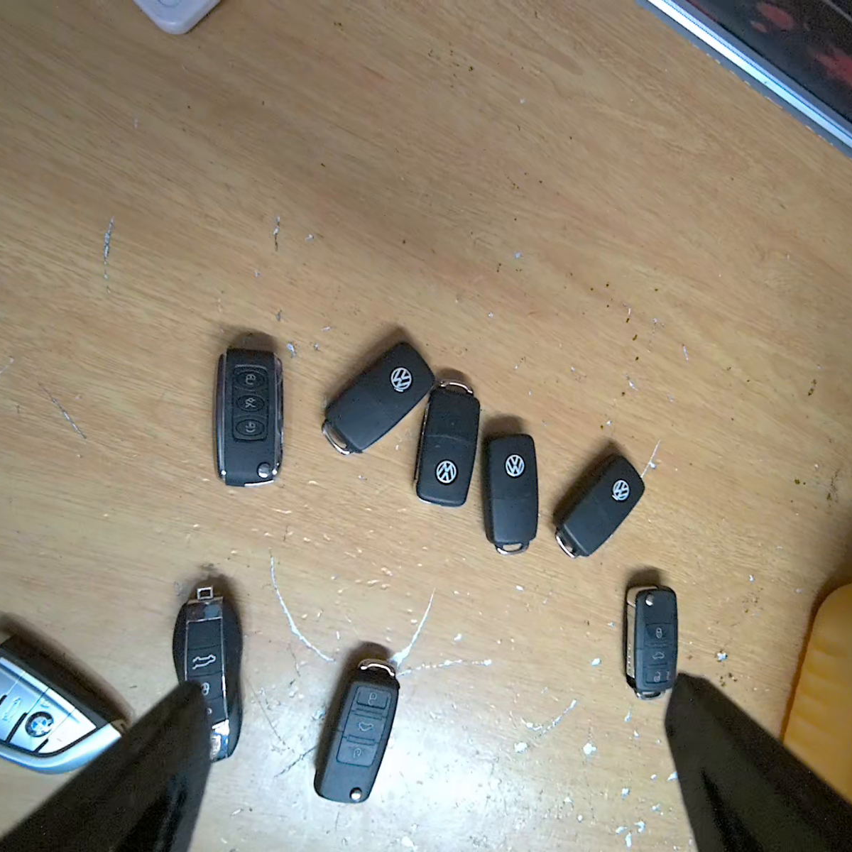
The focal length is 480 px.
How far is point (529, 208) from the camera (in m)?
0.32
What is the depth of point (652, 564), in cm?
33.1
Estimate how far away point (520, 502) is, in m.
0.29
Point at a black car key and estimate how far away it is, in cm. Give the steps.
Position in the image: (385, 392)
Edges: (331, 443), (422, 358)
Apparent span = √((422 - 331)² + (443 - 358)²) = 125 px
Actual span ≈ 6.9 cm
Depth = focal length × actual span / apparent span = 480 × 6.9 / 125 = 26.5 cm
